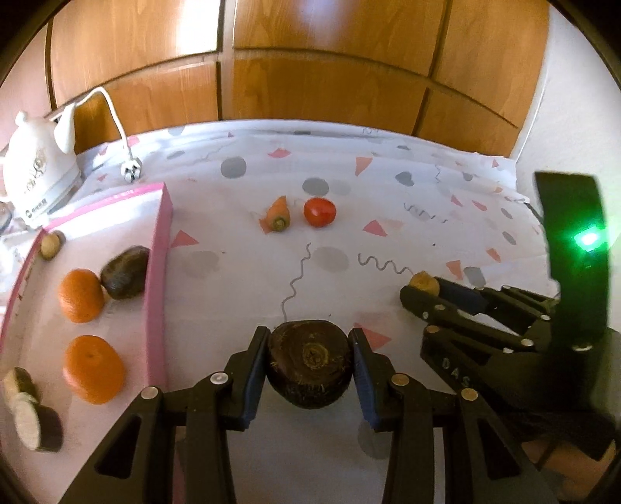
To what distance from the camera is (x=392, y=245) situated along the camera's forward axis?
22.0 cm

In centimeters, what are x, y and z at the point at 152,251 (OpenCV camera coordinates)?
(-10.3, -1.2, 13.4)

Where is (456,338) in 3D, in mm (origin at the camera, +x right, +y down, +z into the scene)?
(73, 34, 98)

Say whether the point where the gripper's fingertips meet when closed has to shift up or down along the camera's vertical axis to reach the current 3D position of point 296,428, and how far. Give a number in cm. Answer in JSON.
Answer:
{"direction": "down", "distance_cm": 5.1}

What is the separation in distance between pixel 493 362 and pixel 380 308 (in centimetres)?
10.2

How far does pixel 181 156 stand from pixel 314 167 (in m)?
0.203

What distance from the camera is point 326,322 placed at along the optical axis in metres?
0.120

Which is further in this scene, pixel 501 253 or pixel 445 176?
pixel 445 176

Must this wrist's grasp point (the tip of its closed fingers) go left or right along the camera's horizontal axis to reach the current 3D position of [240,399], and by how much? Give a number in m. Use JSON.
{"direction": "left", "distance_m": 0.023}

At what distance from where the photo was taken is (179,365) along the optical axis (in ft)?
0.395

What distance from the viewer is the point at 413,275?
7.77 inches

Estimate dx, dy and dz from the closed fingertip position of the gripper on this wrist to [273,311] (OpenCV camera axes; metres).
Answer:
(-0.023, -0.007, 0.027)

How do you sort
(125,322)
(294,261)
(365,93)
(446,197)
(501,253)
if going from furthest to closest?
(365,93)
(446,197)
(501,253)
(294,261)
(125,322)

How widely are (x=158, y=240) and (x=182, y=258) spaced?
2.8 cm

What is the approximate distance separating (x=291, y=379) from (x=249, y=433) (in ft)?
0.155

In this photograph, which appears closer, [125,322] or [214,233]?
[125,322]

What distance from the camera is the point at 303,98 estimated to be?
0.338 m

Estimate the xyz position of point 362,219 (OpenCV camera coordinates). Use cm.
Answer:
(5.6, -5.3, 24.0)

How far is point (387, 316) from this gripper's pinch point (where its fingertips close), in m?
0.069

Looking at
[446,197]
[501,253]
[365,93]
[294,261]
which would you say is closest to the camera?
[294,261]

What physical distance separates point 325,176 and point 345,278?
15.1 cm

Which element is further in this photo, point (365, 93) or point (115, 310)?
point (365, 93)

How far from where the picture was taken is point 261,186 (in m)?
0.251

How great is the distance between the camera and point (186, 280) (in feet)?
0.531

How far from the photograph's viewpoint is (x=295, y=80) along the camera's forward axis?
309mm

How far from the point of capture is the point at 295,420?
0.112 meters

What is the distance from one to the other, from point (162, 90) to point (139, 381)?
429mm
